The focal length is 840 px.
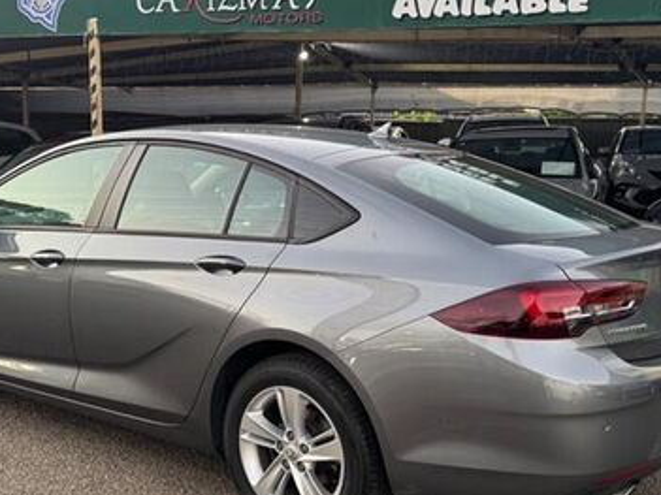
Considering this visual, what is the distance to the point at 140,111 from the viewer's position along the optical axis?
31.6 meters

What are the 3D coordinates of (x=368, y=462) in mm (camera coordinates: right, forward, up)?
(126, 2777, -719)

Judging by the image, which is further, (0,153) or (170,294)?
(0,153)

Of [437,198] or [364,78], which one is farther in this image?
[364,78]

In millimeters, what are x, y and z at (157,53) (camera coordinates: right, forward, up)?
(-3769, 18366, 4195)

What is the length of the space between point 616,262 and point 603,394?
18.5 inches

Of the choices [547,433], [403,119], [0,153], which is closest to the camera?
[547,433]

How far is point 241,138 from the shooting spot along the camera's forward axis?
3564mm

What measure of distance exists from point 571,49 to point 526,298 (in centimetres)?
1524

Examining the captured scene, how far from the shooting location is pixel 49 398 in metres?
3.79

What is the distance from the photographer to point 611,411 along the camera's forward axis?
2533 millimetres

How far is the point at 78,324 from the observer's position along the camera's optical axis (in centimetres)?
361

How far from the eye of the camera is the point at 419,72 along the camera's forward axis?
21.4 m

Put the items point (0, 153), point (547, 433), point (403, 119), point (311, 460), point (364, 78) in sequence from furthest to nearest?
point (403, 119) → point (364, 78) → point (0, 153) → point (311, 460) → point (547, 433)

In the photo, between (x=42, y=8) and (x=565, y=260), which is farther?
(x=42, y=8)

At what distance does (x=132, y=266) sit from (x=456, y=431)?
5.05 feet

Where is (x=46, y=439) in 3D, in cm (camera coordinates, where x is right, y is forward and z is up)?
(-137, 396, -93)

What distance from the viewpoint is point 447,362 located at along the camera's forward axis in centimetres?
260

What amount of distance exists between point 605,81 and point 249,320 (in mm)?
21570

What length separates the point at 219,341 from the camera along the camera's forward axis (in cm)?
311

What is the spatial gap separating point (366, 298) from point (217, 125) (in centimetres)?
167

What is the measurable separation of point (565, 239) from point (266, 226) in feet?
3.57

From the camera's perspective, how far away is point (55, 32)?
12467 millimetres
